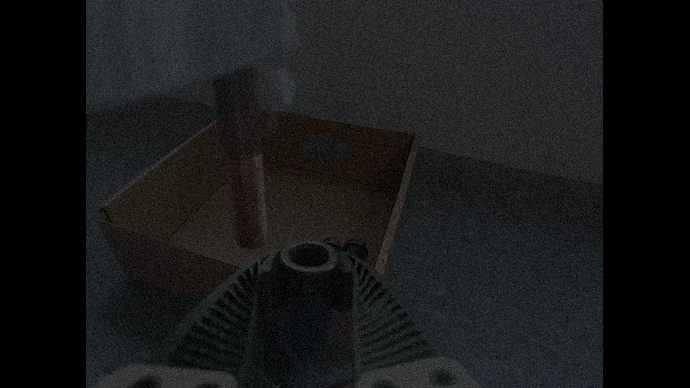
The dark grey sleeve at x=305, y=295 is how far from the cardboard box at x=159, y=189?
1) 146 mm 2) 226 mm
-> 2)
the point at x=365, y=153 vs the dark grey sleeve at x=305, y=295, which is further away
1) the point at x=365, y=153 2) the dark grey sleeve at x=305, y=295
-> 1)
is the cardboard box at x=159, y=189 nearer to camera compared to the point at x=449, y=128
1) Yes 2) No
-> 1)
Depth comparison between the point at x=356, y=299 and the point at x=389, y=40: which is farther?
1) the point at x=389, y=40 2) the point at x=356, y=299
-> 1)
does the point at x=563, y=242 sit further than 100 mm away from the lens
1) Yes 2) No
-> 1)
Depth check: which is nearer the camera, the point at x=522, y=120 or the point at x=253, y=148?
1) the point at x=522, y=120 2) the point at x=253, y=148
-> 2)
